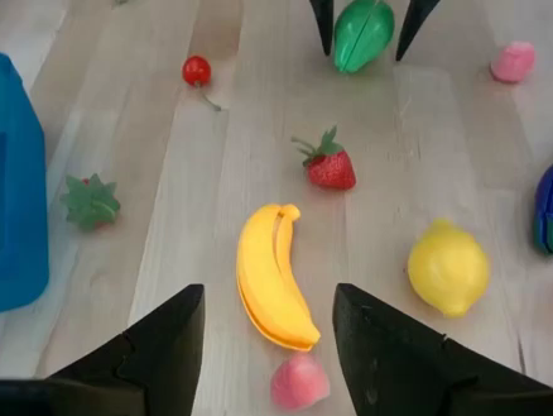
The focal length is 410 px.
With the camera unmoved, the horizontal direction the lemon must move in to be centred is left.
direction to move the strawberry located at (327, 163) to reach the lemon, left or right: right
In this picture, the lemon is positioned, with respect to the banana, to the right.
